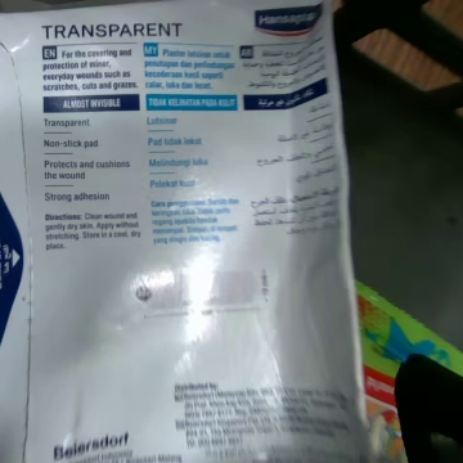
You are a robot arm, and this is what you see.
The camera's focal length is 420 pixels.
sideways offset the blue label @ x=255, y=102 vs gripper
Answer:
Right: 16 mm.
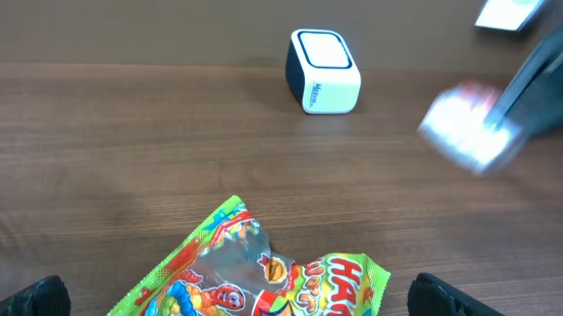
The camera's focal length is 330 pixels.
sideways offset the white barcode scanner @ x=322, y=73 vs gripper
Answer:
Right: 114 mm.
